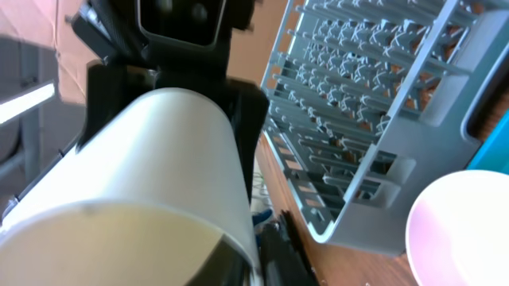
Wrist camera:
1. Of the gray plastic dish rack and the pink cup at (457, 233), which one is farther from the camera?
gray plastic dish rack
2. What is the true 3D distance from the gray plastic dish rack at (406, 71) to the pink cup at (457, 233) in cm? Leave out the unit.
20.3
